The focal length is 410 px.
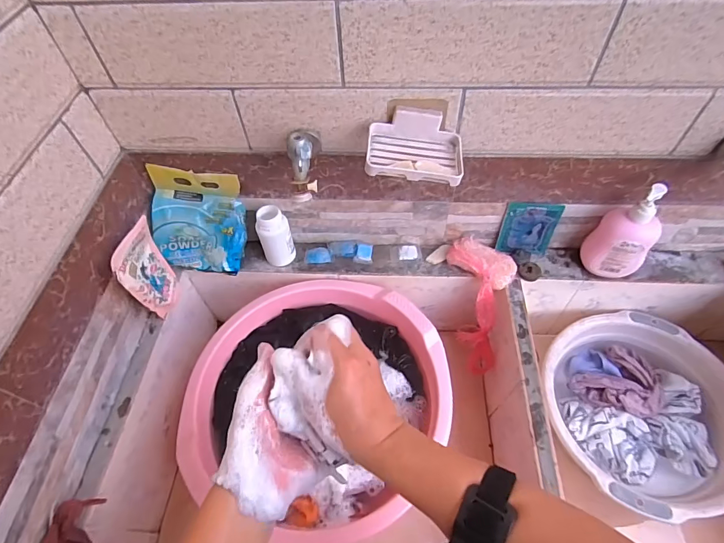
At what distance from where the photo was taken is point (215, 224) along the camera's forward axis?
706 mm

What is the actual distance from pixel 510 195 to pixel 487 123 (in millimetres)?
150

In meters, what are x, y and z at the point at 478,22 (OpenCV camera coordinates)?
(0.130, -0.277, 0.451)

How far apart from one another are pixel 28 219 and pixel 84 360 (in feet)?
0.682

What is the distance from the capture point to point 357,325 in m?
0.728

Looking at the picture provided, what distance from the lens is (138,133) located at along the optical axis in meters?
0.604

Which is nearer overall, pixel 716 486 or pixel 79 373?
pixel 79 373

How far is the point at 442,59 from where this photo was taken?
48.5 cm

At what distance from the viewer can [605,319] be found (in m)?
0.769

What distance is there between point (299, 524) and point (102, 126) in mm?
625

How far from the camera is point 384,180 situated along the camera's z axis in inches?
25.36

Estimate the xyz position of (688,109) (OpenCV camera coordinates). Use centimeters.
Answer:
(42.3, -21.0, 52.5)

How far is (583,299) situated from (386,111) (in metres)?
0.514

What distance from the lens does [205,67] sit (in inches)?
20.08

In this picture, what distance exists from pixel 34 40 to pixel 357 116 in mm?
387

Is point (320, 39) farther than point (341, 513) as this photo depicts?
No

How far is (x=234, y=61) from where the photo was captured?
502mm

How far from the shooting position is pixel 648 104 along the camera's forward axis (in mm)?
519

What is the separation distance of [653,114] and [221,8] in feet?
1.818

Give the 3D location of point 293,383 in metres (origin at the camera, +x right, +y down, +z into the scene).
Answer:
(-0.061, 0.100, 0.360)

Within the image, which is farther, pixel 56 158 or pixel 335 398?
pixel 56 158

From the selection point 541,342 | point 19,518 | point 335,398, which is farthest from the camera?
point 541,342

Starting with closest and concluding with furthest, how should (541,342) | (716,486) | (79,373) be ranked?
(79,373) → (716,486) → (541,342)
